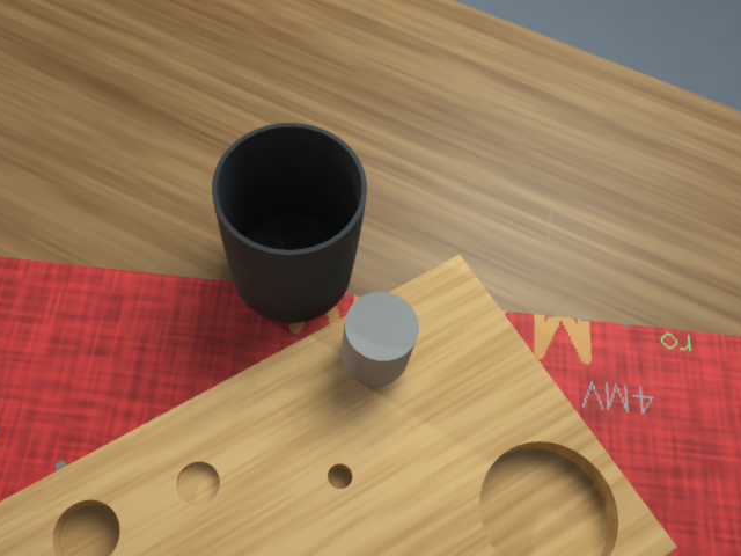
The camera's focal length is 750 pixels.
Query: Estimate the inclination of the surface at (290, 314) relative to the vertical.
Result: approx. 3°
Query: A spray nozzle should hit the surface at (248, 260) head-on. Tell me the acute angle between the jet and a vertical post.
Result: approx. 89°
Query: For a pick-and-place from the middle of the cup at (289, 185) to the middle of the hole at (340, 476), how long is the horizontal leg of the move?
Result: approx. 8.8cm
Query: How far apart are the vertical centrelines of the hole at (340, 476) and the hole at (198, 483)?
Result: approx. 4.8cm
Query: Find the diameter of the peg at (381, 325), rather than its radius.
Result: approx. 2.5cm
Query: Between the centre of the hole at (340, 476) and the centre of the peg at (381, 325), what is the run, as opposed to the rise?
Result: approx. 4.6cm
